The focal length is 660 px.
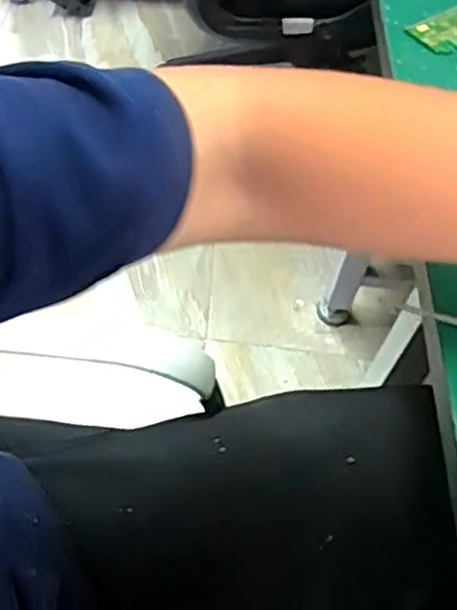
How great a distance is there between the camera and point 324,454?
0.547 m

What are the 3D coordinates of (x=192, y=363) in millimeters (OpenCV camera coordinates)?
(-32, 42, 541)

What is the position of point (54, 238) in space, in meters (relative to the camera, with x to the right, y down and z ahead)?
(-0.064, -0.024, 0.233)

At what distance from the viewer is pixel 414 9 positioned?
0.495 m

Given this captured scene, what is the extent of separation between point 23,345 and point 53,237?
11.71 inches

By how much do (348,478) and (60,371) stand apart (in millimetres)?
295

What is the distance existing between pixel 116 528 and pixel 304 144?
0.326 m

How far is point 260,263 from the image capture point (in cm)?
126.7

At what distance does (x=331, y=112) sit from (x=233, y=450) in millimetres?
331

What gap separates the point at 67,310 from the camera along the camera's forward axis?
0.500 m

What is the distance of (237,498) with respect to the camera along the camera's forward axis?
0.518m

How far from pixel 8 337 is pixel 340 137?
0.333 m

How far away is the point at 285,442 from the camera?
1.815 ft

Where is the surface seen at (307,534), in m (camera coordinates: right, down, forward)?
(0.048, 0.150, 0.518)

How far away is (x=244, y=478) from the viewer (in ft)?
1.724

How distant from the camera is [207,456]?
53.1 centimetres

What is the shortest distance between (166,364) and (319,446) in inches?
5.09

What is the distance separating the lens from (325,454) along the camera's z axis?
548 mm
